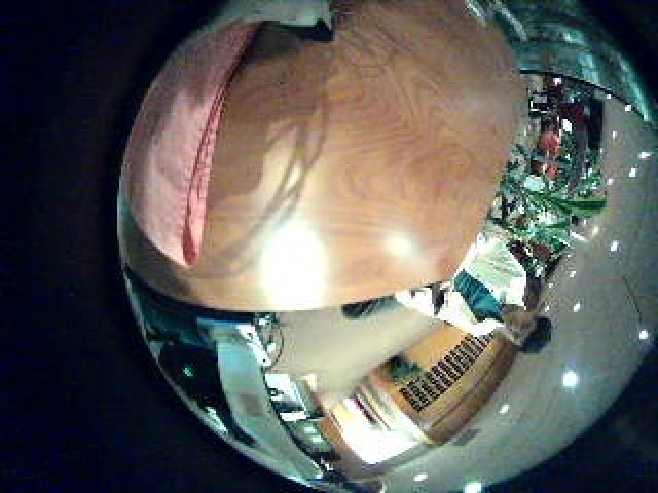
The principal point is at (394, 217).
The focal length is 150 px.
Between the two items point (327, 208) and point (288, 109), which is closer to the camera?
point (288, 109)

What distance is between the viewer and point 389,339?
7.791ft

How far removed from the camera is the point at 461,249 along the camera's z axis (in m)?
0.36

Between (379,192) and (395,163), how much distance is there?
0.04m

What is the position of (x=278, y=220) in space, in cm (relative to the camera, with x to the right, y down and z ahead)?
(-9.9, 0.3, 11.2)

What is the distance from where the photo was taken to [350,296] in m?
0.20

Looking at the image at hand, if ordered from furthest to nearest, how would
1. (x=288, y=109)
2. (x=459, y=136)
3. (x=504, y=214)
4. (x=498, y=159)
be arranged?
(x=504, y=214) → (x=498, y=159) → (x=459, y=136) → (x=288, y=109)

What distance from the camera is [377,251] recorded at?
7.61 inches

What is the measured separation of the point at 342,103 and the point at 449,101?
135 millimetres

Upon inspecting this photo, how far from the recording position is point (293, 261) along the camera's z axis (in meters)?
0.13

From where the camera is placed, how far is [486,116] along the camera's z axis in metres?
0.21

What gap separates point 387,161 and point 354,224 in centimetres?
7.4

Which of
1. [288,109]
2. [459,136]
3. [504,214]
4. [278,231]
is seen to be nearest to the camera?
[288,109]

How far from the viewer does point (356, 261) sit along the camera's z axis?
181 millimetres

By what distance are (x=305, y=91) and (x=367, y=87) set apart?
5.2 centimetres

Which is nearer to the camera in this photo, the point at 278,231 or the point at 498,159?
the point at 278,231

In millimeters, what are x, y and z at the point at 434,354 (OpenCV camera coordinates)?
(1188, 4082, 3525)

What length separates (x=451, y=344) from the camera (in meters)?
3.78

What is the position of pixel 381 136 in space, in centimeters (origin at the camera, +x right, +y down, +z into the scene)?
(-1.3, -7.6, 13.5)

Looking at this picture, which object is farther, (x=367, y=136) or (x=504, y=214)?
(x=504, y=214)

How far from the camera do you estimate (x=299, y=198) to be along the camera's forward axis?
11.6 centimetres

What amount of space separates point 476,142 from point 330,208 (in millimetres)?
241

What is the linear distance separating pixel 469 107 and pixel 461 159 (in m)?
0.08
